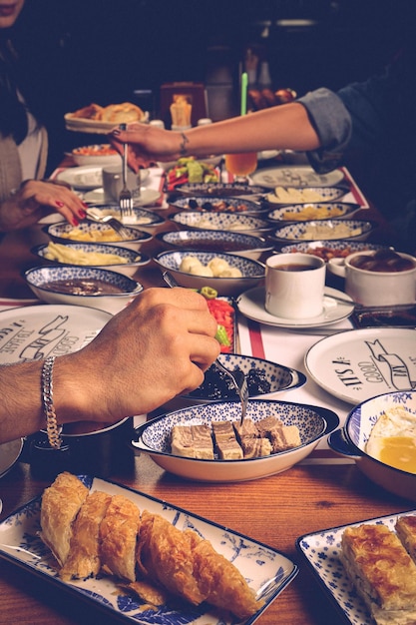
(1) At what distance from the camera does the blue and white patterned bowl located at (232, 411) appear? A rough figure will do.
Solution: 3 ft
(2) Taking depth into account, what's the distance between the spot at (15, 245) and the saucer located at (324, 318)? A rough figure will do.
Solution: 2 ft
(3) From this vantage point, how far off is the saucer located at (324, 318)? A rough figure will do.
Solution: 4 ft
